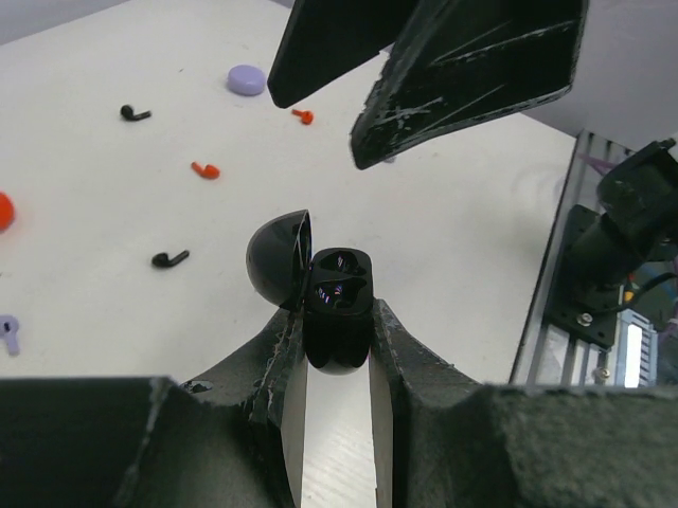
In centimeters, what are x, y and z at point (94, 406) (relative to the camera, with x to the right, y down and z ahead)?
(-2.0, 1.2, 3.3)

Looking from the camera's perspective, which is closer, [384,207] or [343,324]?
[343,324]

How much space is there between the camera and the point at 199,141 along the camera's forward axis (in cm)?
47.6

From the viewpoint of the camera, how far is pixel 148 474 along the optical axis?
36 millimetres

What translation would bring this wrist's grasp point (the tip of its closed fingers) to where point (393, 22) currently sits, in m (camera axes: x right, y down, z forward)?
(0.025, -0.127, 0.042)

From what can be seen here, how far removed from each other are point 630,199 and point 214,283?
0.38m

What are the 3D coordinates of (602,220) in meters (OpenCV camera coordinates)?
(0.267, -0.038, 0.418)

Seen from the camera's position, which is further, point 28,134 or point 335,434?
point 28,134

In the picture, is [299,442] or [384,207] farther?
[384,207]

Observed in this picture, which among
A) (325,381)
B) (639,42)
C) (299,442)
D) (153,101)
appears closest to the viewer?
(299,442)

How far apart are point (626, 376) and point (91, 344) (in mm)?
475

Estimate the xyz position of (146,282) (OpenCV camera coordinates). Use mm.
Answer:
(-167, 21, 358)

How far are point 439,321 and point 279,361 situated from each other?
0.32 meters

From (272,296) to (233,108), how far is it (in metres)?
0.47

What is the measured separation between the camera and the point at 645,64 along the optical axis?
57.4cm

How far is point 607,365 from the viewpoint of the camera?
397mm

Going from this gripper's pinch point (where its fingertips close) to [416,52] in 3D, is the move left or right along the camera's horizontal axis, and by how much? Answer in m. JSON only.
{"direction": "right", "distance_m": 0.023}

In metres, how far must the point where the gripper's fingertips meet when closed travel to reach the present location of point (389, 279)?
0.26

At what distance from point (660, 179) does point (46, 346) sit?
0.52 metres

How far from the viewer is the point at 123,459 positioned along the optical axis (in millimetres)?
32

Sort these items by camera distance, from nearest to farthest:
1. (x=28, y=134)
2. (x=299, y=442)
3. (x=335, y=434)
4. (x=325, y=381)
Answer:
(x=299, y=442) → (x=335, y=434) → (x=325, y=381) → (x=28, y=134)

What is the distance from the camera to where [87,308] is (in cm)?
33.4

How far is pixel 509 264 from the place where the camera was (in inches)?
17.75

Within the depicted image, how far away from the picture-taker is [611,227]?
40.5 centimetres

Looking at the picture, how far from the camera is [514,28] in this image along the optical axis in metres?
0.13

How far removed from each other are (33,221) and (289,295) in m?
0.37

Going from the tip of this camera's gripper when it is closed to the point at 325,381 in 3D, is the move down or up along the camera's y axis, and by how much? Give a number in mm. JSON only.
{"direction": "down", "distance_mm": 81}
